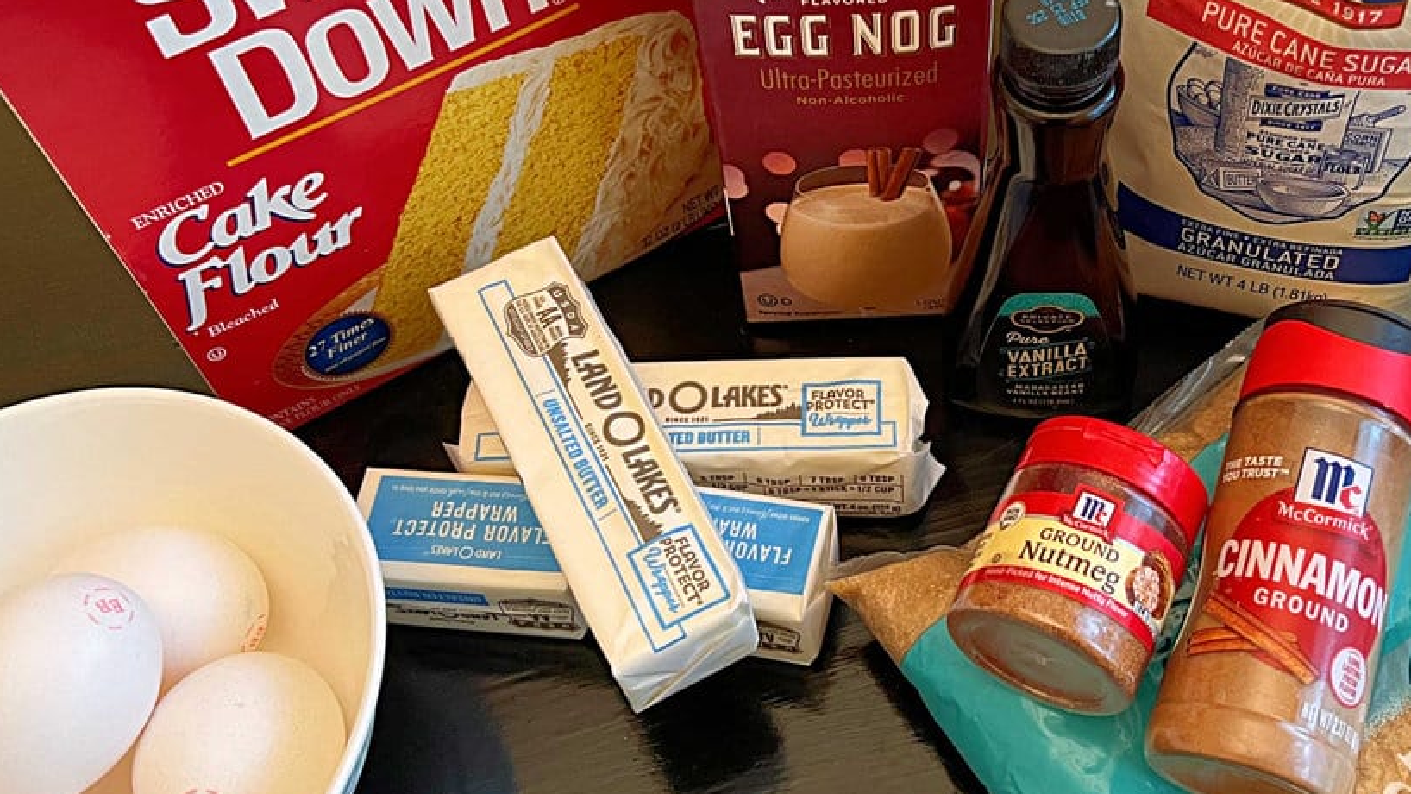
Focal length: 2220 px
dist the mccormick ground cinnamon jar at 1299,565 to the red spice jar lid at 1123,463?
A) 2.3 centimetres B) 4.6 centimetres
B
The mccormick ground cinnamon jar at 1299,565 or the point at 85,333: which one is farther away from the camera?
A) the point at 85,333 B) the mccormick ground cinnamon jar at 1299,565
A
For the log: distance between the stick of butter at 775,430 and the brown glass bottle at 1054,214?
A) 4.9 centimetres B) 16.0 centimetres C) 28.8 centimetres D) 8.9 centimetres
D
